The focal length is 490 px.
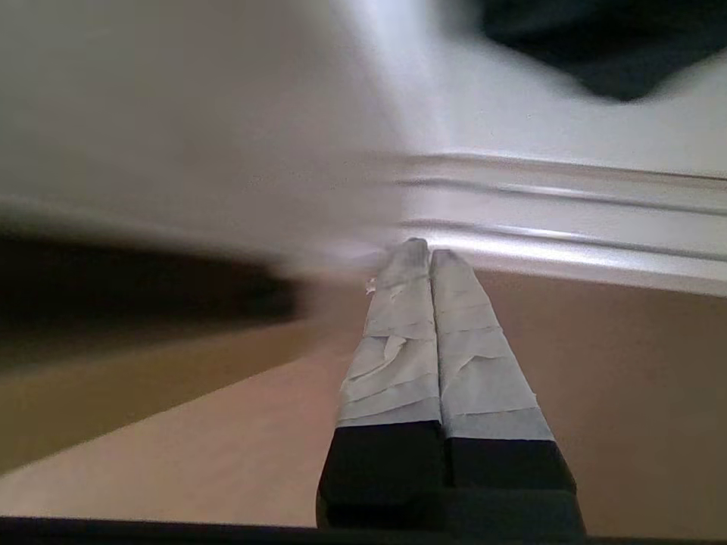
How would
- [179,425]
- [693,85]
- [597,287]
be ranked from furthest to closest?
[179,425], [597,287], [693,85]

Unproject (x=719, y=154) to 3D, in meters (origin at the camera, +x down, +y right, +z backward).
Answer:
(-0.109, 0.330, -0.445)

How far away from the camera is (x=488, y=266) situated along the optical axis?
54.7cm

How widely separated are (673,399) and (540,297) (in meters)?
0.17

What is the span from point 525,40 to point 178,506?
64.6 cm

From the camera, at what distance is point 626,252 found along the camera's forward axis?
18.24 inches

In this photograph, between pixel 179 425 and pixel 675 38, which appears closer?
pixel 675 38

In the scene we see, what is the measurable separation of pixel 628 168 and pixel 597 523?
36.8 cm

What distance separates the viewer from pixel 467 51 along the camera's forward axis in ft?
1.60

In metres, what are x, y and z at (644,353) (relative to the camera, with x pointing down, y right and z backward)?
(0.087, 0.303, -0.519)

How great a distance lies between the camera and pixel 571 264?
1.563 ft

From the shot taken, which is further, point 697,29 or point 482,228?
point 482,228

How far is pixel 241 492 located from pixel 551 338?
411 millimetres

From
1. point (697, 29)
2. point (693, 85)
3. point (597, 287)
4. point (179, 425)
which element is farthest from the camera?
point (179, 425)

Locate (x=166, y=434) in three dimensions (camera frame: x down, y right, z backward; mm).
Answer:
(204, -246, -619)

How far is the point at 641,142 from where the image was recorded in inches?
18.09

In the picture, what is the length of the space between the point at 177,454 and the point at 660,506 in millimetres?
559

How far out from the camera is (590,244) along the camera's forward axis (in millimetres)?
471

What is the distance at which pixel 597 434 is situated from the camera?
1.717 ft

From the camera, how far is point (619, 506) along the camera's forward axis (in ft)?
1.69

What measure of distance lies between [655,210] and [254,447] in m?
0.51

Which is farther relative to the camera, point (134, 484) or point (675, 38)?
point (134, 484)

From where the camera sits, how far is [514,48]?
1.409 ft
